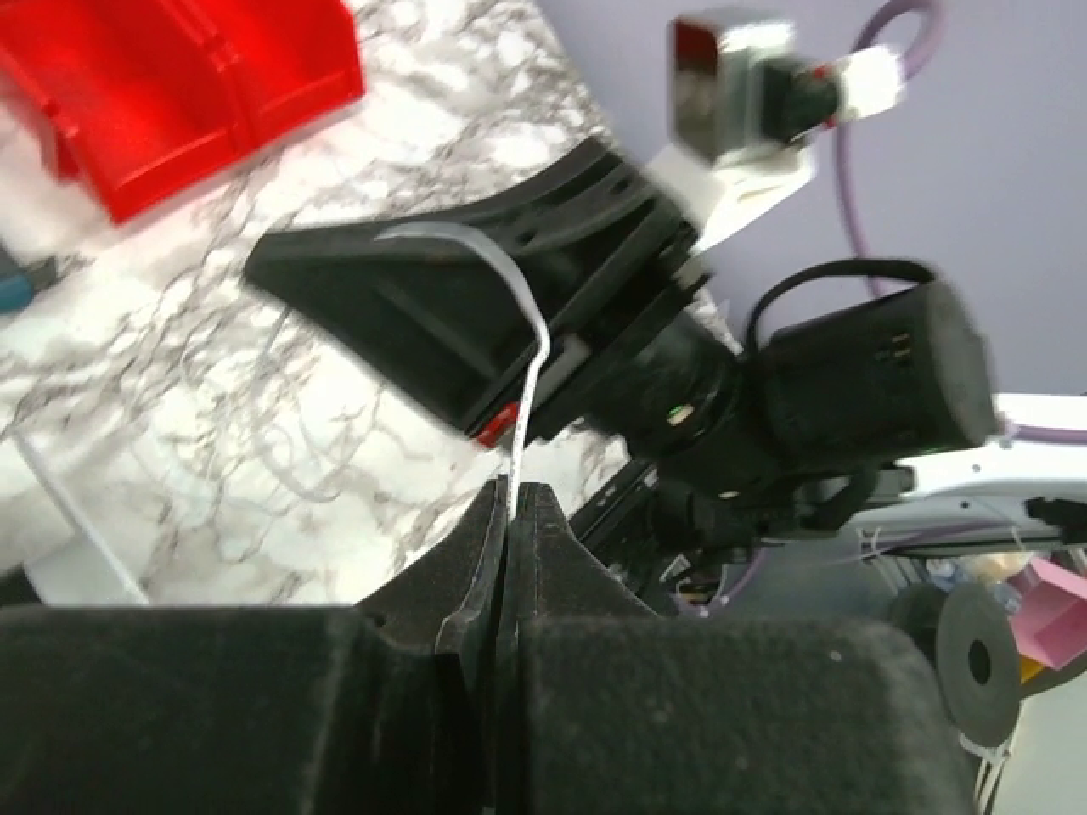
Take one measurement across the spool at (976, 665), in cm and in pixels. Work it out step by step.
Real size ≈ 21.8 cm
Endpoints: (927, 584), (1015, 727)
Size in the image = √((1015 - 927)² + (727 - 584)²) = 168 px
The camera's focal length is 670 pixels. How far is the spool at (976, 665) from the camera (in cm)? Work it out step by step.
Distance from the camera = focal length · real size / size in the image = 670 · 21.8 / 168 = 86.9 cm
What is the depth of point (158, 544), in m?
0.444
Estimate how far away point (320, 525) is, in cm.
50.5
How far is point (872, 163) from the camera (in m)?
0.667
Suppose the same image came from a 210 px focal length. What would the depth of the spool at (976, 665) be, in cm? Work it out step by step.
Distance from the camera = focal length · real size / size in the image = 210 · 21.8 / 168 = 27.2 cm
